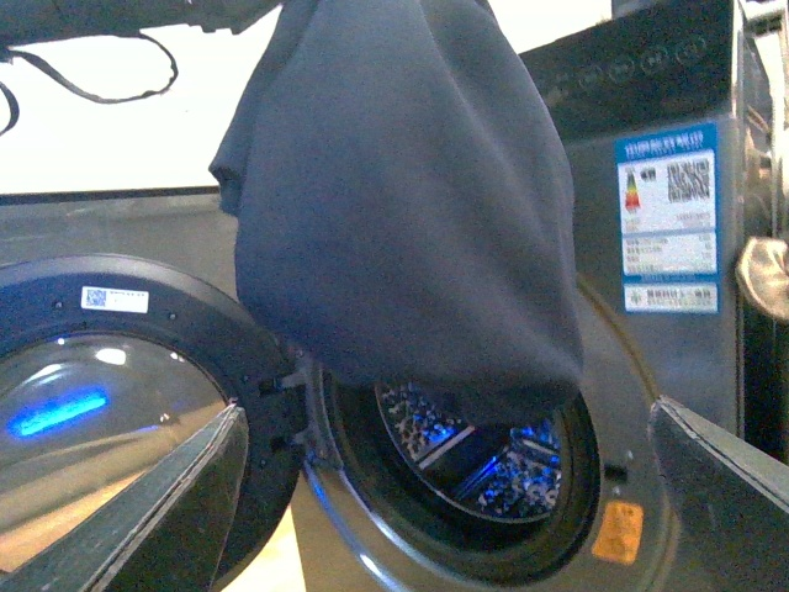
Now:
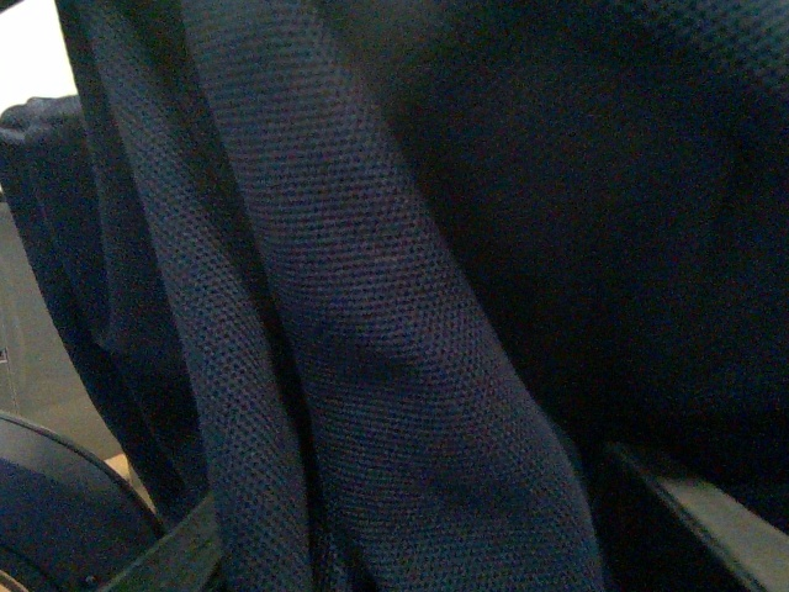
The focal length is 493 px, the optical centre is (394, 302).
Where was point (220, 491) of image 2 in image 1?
on the gripper
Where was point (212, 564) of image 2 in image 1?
on the gripper
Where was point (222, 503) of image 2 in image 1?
on the gripper
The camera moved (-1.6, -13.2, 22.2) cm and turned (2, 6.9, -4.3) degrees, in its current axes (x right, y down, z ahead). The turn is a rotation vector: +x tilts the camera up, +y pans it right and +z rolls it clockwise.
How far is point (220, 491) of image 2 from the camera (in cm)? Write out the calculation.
Match in image 1: it moves with the camera, so can't triangulate
Depth by eye ≈ 6.7 cm
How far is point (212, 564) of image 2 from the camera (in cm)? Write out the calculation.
Match in image 1: it moves with the camera, so can't triangulate
Depth by eye ≈ 6.2 cm
